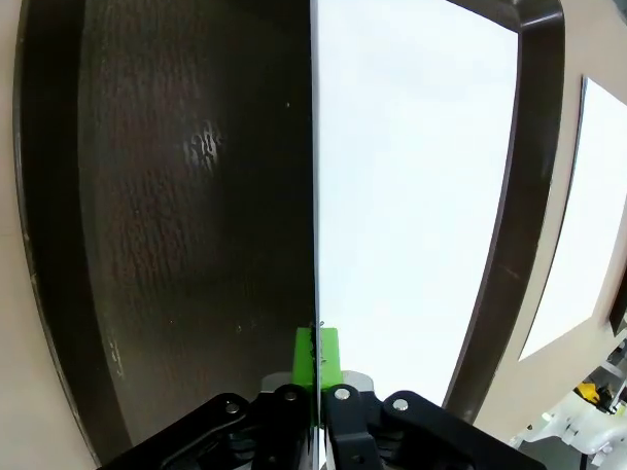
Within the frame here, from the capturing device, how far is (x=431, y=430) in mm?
85

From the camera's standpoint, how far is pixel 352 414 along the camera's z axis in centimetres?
9.0

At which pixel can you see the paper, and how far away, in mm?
[411,212], 199 mm

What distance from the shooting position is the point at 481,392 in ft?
0.903

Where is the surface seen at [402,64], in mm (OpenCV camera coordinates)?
(43, -84, 166)

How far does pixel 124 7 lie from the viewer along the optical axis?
0.356ft

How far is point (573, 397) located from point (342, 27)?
0.967 meters

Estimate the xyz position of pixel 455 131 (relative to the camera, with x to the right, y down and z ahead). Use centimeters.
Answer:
(8.0, -5.9, 19.4)

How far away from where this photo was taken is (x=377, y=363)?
0.229 m

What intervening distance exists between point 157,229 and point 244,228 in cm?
3.8

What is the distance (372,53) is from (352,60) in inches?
0.44

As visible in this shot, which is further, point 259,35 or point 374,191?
point 374,191

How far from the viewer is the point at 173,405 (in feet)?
0.565

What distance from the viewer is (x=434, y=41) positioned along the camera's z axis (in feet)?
0.556

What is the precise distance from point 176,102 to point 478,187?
18.0 centimetres

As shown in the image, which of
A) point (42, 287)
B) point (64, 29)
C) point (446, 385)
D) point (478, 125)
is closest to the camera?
point (64, 29)

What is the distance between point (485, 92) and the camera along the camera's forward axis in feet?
0.640

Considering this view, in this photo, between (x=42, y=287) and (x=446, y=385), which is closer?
(x=42, y=287)
